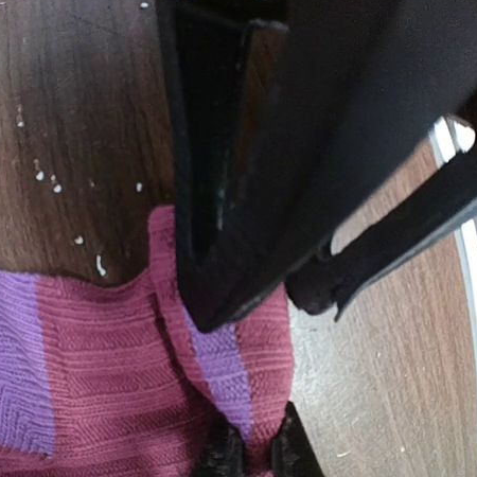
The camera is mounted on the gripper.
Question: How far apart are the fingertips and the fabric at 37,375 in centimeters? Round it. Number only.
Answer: 6

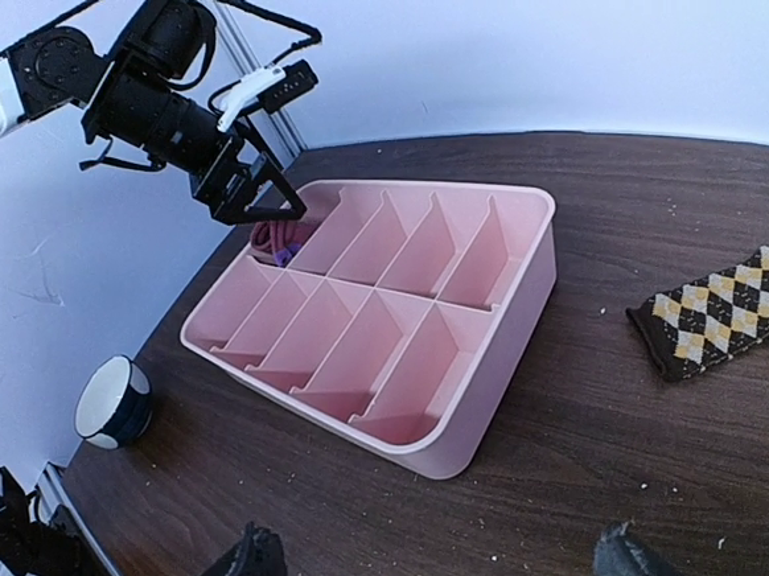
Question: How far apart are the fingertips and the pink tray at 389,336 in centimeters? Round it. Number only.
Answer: 30

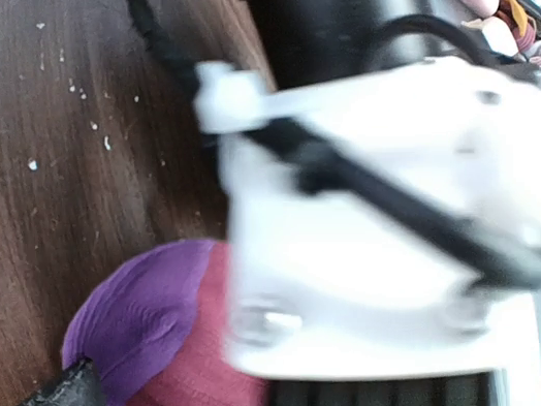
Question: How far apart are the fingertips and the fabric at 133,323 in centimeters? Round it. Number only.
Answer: 4

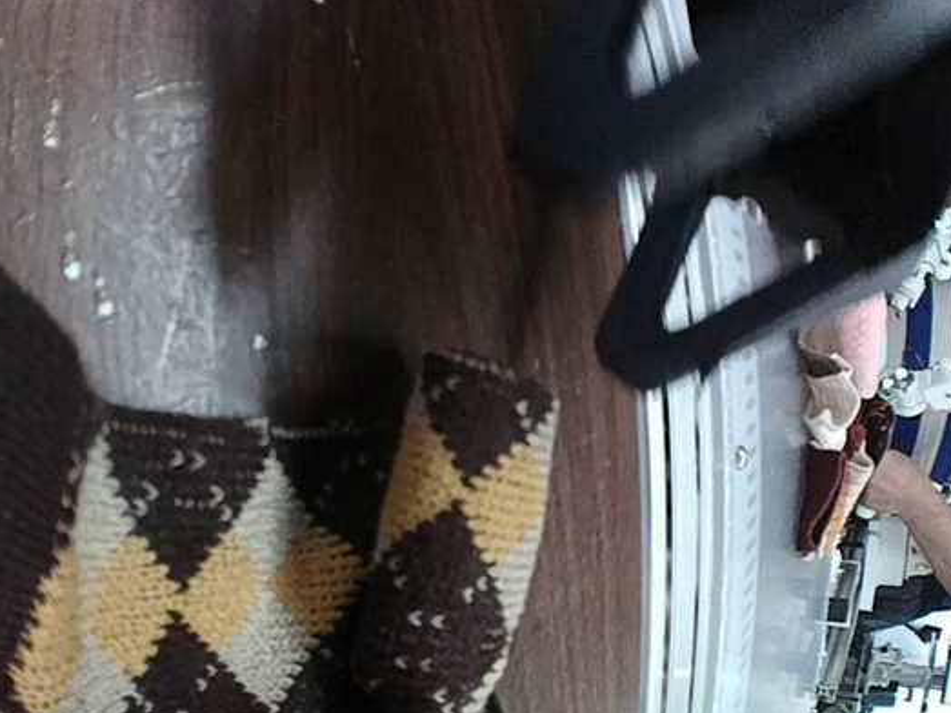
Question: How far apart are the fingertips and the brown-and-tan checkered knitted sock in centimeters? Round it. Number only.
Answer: 6

